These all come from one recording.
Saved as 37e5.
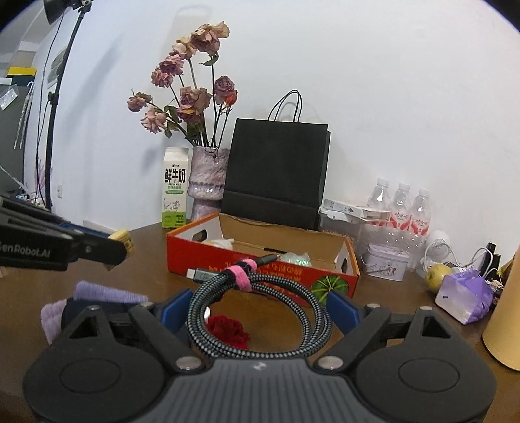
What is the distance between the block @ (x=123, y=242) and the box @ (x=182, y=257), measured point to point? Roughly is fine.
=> 237 millimeters.
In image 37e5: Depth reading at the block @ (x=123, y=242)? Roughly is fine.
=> 164 millimeters.
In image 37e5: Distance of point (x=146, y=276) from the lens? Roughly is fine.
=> 386 millimeters.
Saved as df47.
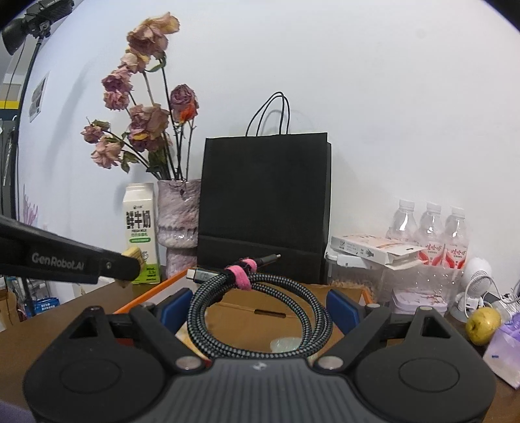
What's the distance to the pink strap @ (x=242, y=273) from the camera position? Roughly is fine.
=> 154 millimeters.
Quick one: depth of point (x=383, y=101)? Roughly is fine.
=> 401 millimeters.
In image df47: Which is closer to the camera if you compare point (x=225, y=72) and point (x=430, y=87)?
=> Point (x=430, y=87).
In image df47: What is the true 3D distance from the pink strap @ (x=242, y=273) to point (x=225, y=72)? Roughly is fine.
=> 570 millimeters.
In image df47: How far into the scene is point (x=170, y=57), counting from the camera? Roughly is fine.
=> 555 millimeters.
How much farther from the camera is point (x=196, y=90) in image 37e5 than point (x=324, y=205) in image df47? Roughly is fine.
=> 121 millimeters.
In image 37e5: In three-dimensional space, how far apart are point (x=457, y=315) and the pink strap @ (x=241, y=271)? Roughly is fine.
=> 451 millimeters.
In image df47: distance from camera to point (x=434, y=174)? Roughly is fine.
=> 391 millimeters.
